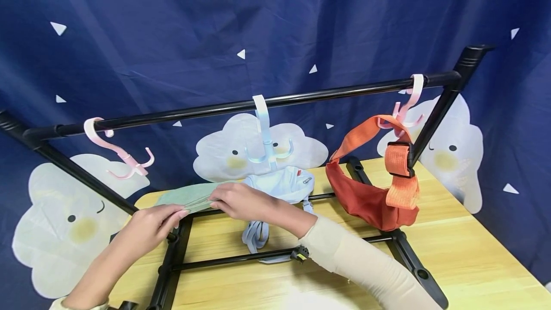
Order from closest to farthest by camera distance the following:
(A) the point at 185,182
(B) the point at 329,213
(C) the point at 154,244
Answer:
(C) the point at 154,244 → (B) the point at 329,213 → (A) the point at 185,182

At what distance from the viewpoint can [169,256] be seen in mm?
505

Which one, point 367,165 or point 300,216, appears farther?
point 367,165

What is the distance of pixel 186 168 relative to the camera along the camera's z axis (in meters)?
0.693

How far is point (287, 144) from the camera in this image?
678 millimetres

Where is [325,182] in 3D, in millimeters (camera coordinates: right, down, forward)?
(161, 106, 681)

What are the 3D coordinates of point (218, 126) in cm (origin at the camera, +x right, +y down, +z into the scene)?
(-17.4, -9.2, 59.2)

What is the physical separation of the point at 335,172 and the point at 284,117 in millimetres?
219

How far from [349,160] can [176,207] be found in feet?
1.774

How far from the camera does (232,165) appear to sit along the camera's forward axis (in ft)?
2.261

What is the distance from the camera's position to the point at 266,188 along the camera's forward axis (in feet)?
2.004

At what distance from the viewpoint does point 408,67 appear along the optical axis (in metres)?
0.508

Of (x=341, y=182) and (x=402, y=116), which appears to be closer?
(x=402, y=116)

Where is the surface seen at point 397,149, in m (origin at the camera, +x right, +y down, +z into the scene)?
(0.193, -0.010, 0.326)

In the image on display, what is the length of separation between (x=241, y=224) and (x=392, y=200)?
1.386 feet

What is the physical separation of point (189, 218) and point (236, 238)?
162 millimetres

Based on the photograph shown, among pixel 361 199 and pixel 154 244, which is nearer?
pixel 154 244

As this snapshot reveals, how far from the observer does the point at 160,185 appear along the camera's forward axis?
2.444ft

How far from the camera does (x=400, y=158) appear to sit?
319 millimetres

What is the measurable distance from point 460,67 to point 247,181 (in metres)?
0.572

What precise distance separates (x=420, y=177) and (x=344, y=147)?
39.2 cm

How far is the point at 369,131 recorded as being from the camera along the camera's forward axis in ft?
1.224

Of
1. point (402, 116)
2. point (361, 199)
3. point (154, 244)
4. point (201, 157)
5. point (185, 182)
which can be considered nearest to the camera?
point (402, 116)
